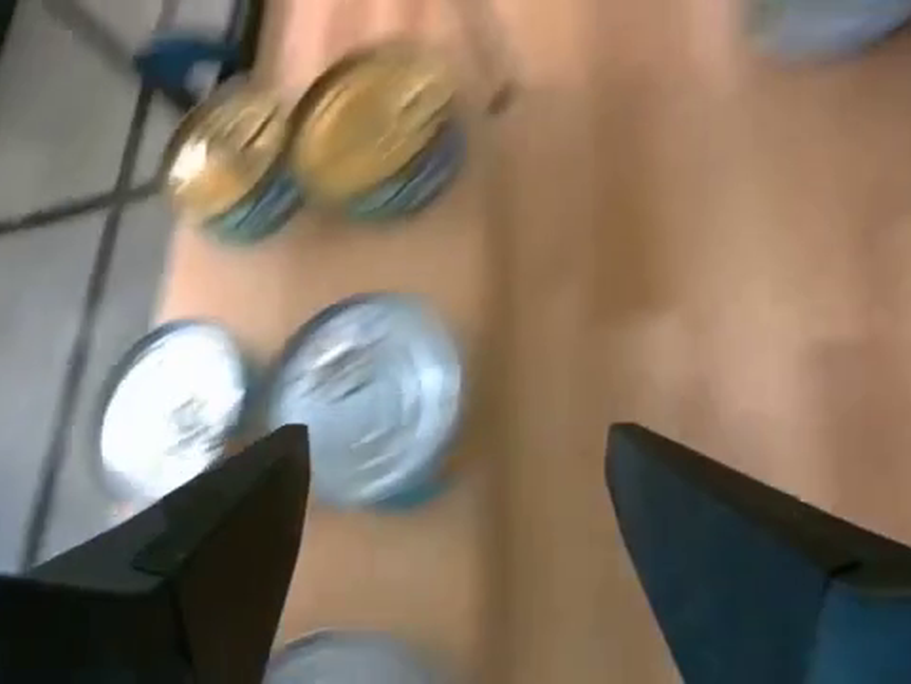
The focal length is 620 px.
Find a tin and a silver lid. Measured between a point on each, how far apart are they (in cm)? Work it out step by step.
Tin: at (378, 135), depth ≈ 28.2 cm
Silver lid: at (171, 409), depth ≈ 27.4 cm
Offset in the image plane ≈ 15.5 cm
Depth offset = 28.2 - 27.4 = 0.8 cm
Straight-line distance = √(offset in the image plane² + depth offset²) = √(15.5² + 0.8²) = 15.5 cm
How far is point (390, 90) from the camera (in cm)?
28.8
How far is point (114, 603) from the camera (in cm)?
4.8
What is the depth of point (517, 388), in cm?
29.3
